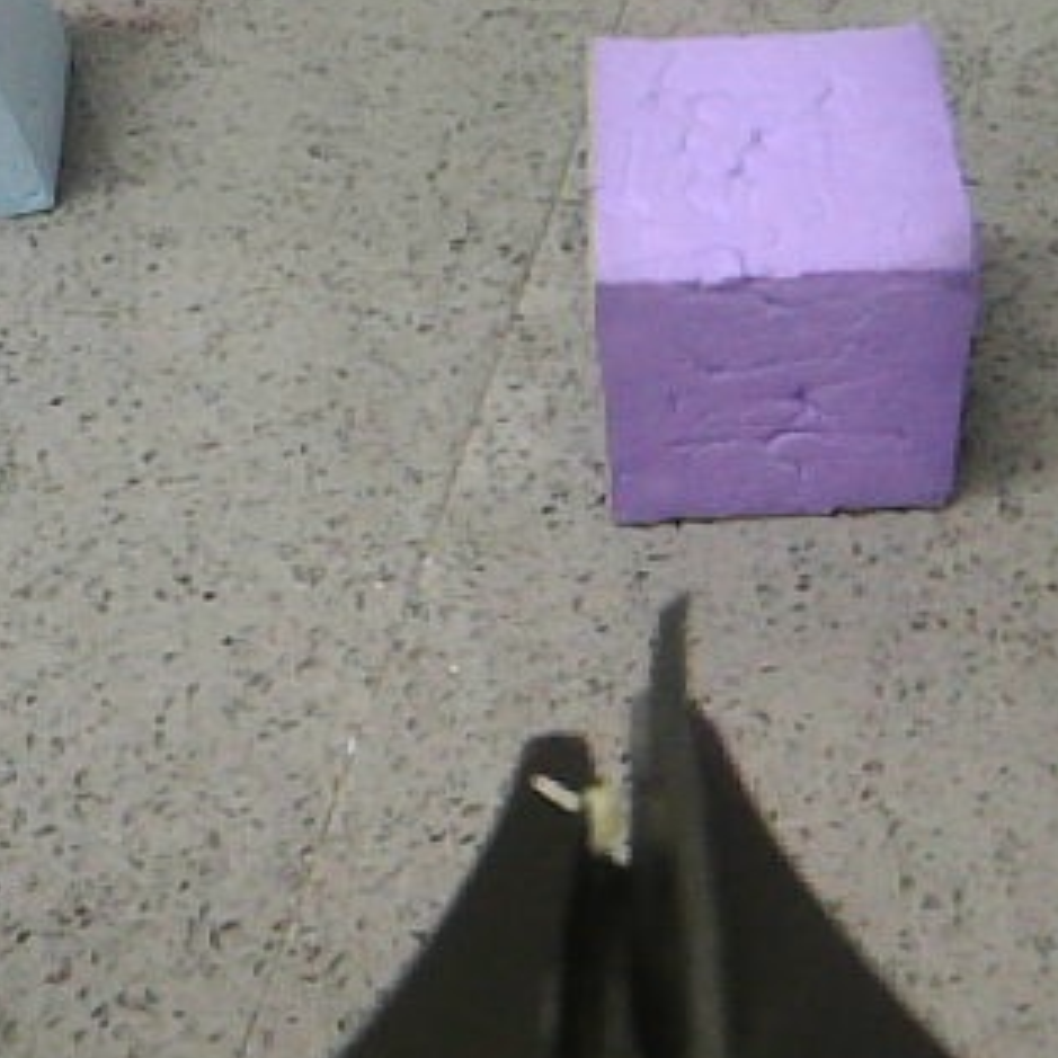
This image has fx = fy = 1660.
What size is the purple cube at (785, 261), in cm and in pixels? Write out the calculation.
Physical size ≈ 8.1 cm
Edges: (777, 36), (795, 512)
Apparent size = √((795 - 777)² + (512 - 36)²) = 476 px
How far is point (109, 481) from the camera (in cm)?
30.6
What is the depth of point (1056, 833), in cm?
24.7
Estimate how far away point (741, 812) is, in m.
0.10
